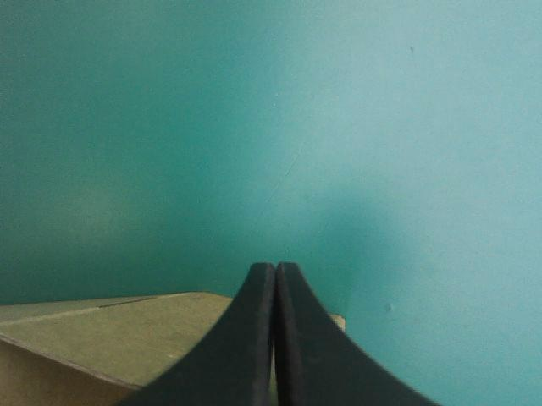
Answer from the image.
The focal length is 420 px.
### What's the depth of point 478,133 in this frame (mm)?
268 mm

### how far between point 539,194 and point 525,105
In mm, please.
56 mm

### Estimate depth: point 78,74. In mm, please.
321 mm

